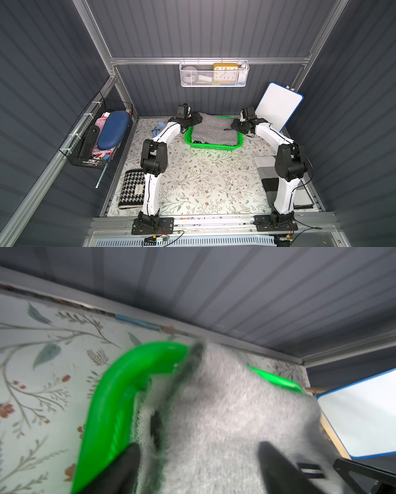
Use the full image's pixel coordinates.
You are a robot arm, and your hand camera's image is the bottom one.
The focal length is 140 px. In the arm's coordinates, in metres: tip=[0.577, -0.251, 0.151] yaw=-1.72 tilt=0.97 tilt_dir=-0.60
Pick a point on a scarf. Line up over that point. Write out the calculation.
Scarf: at (225, 418)
Where the gripper would land: (182, 445)
Error right in the picture ~ 0.049 m
Error up in the picture ~ 0.022 m
Picture right, in the arm's axes = (cos(yaw), sin(yaw)) = (cos(-1.72), sin(-1.72)) = (-0.149, -0.989)
Picture up, in the arm's axes = (-sin(yaw), cos(yaw)) = (0.989, -0.149)
Move = error right * picture right + error up * picture up = 0.049 * (-0.149, -0.989) + 0.022 * (0.989, -0.149) = (0.014, -0.052) m
New position = tip + move = (0.577, -0.251) + (0.014, -0.052) = (0.591, -0.303) m
Length of the move = sqrt(0.014**2 + (-0.052)**2) = 0.054 m
Lined up before the move (within 0.02 m)? 0.054 >= 0.02, so no
